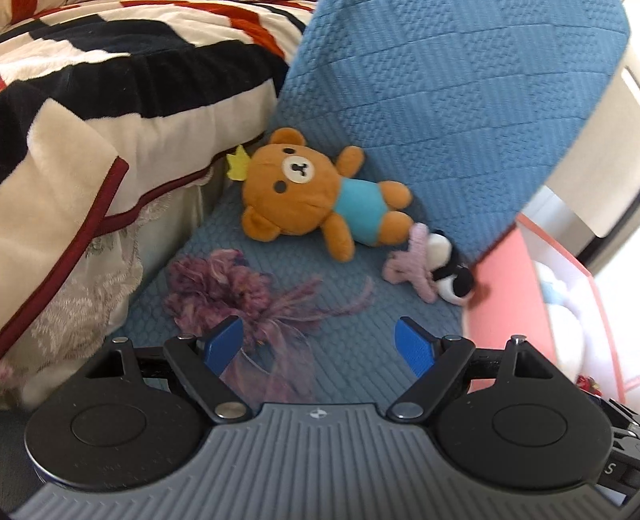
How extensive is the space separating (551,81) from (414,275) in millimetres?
318

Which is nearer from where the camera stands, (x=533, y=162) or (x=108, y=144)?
(x=108, y=144)

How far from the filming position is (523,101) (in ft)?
0.881

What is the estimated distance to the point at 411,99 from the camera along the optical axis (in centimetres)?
31.2

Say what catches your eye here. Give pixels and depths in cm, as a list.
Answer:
- purple frilly scrunchie [236, 292]: 26.7 cm
- striped blanket [100, 99]: 15.5 cm
- pink box [509, 305]: 33.7 cm
- small black-and-white plush [450, 273]: 38.1 cm
- turquoise shirt [361, 210]: 35.7 cm

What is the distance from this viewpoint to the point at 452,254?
397 millimetres

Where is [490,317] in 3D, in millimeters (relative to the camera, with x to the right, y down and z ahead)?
(231, 83, 362)

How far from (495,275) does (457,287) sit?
0.078 m

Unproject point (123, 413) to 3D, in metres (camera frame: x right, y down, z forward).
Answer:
(-0.047, 0.036, 0.051)

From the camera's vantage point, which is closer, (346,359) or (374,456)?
(374,456)

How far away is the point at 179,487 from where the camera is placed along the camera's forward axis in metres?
0.036

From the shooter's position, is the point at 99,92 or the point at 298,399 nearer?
the point at 99,92

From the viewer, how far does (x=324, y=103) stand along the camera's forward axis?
0.343 meters

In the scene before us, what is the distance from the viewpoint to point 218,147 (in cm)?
31.7

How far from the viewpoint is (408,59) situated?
280 mm

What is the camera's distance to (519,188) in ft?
1.114

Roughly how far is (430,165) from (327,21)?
0.226 metres

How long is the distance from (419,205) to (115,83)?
39.5 centimetres
